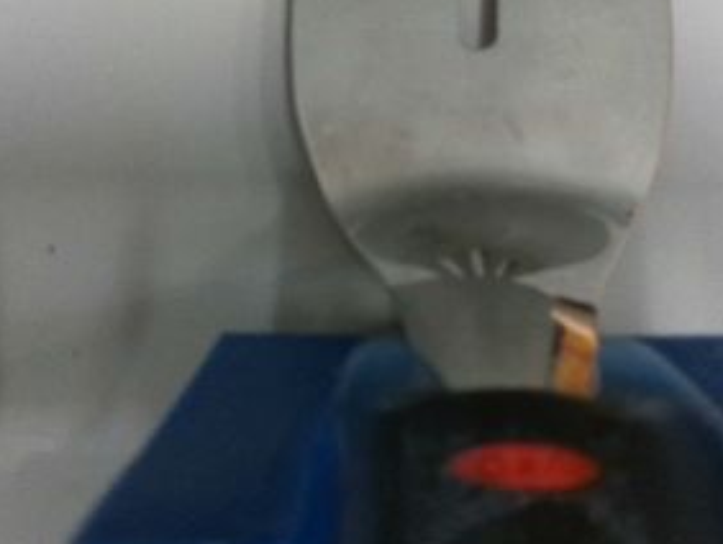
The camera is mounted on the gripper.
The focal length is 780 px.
I'd like the distance from the camera to the spot at x=262, y=280. Spell it out. Seven inches.
Please report the distance between the lens and the spot at x=14, y=291. Spell it out. Seven inches.
Let me know the depth of the spot at x=421, y=188. Spell it out. Seven inches.
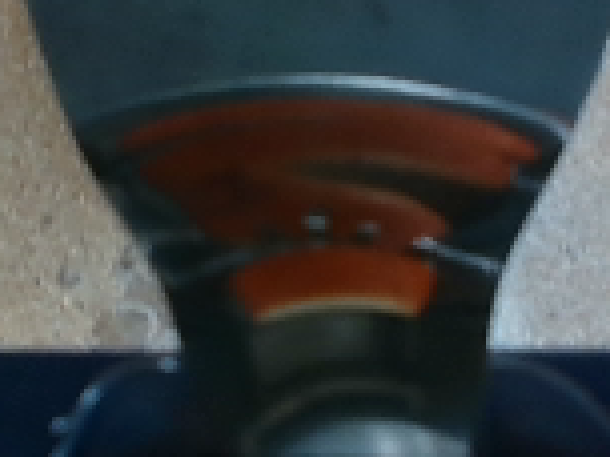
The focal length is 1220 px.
I'd like the distance from the camera to the spot at x=22, y=114. Spell it out. Ten inches.
Please report the distance between the lens and the spot at x=46, y=86. Spell it out. Ten inches.
Let me know the depth of the spot at x=46, y=230. Spell it out. Ten inches.
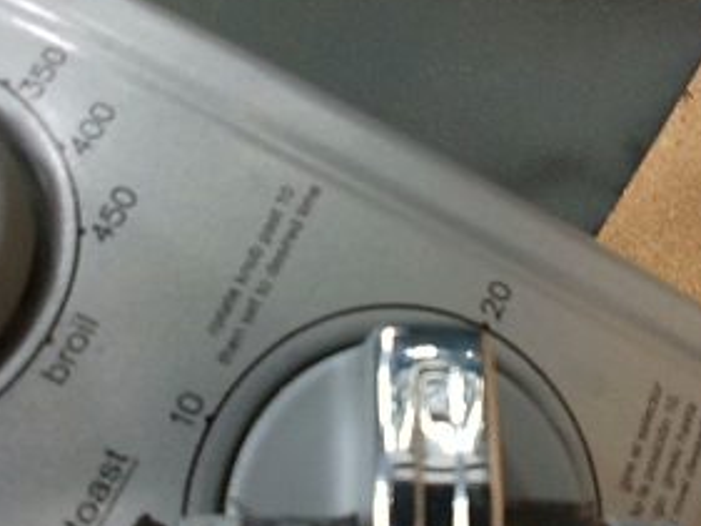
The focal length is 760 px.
I'd like the distance from the camera to the spot at x=36, y=123. Spell it out. Three inches.
Please report the distance between the lens and the spot at x=11, y=462. Spell it out. Three inches.
Let me know the depth of the spot at x=662, y=3. Spell it out. Fourteen inches.
